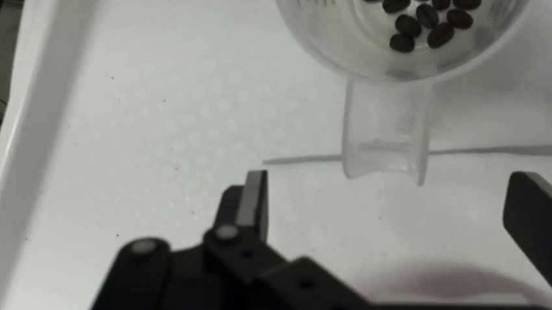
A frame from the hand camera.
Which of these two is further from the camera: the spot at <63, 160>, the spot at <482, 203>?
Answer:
The spot at <63, 160> is further away.
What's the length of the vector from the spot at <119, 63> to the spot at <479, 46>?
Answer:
approx 19.5 cm
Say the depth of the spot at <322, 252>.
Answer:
About 25.9 cm.
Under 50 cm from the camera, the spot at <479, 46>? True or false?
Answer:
true
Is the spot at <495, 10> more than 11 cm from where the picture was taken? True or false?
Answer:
true
